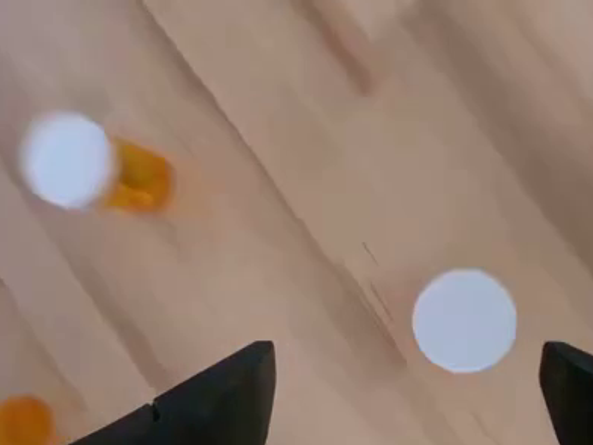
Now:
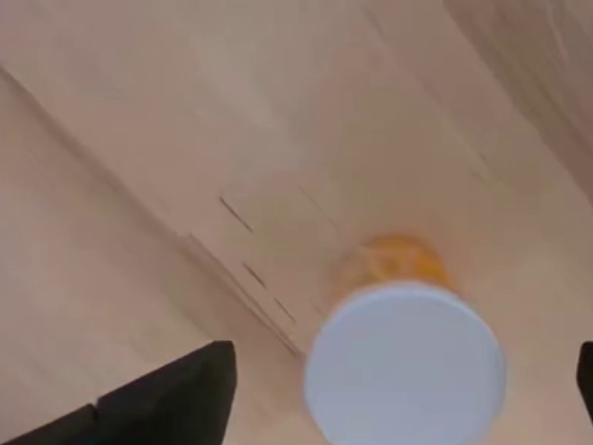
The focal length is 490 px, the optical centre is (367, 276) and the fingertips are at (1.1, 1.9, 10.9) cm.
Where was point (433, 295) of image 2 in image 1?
[481, 276]
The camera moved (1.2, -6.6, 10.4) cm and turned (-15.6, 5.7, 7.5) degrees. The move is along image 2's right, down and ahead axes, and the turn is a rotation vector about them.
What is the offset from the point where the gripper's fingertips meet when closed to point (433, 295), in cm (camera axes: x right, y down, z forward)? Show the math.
Same point in image 1: (481, 276)
Lens distortion: small
Without the rotation = (481, 276) rotated by (15.6, -5.7, -7.5) degrees = (424, 128)
Shift in y = 128 - 295 = -167 px
Pixels from centre = 128 - 276 = -148 px
Depth = (focal length × move down - pixels from centre × move ahead) / shift = (490 × (-6.6) - (-148) × 10.4) / (-167) = (-3234 - (-1539.2)) / (-167) = -1694.8 / (-167) = 10.1 cm
Right of the camera = (x - centre x) × depth / focal length = (433 - 367) × 10.1 / 490 = 1.4 cm
Down from the camera = (y - centre y) × depth / focal length = (295 - 276) × 10.1 / 490 = 0.4 cm
From the fingertips = (right, down, depth) - fingertips = (1.4, 0.4, 10.1) - (1.1, 1.9, 10.9) = (0.3, -1.5, -0.8) cm
Between the fingers? maybe
